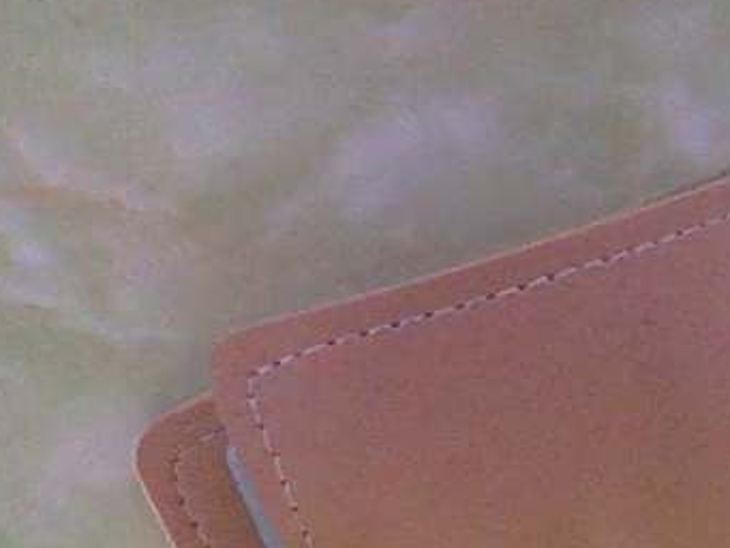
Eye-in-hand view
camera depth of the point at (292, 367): 79 mm
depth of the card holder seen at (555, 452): 83 mm
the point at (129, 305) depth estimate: 94 mm
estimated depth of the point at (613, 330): 86 mm
